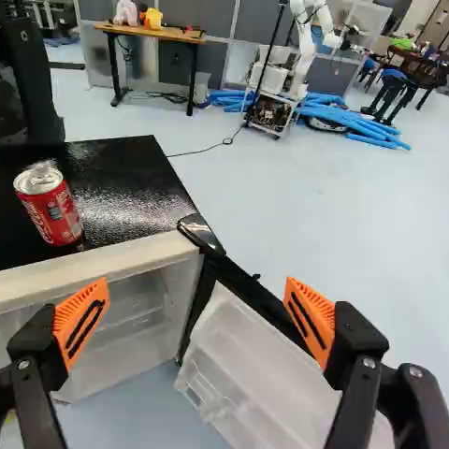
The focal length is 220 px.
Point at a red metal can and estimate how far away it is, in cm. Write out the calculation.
Position in the image: (40, 187)
Endpoints: (31, 167), (69, 244)
Size in the image = sqrt((69 - 31)^2 + (244 - 167)^2) = 86 px
True size: about 11.5 cm
Depth = focal length * true size / size in the image = 220 * 11.5 / 86 = 29.4 cm
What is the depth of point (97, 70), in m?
2.83
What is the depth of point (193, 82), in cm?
256.0
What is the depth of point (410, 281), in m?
1.44
